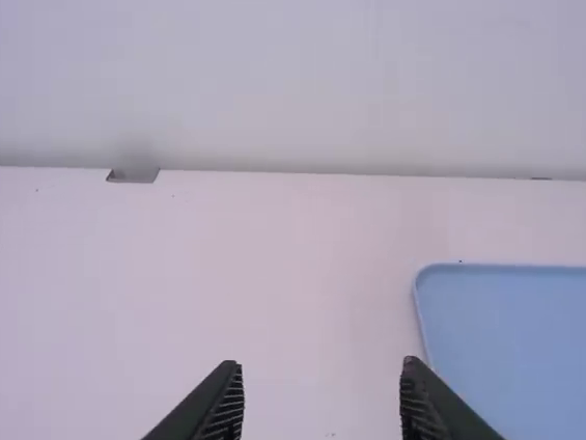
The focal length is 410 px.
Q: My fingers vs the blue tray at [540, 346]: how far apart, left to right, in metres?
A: 0.204 metres to the right
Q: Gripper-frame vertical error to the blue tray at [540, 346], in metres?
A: 0.184 metres down
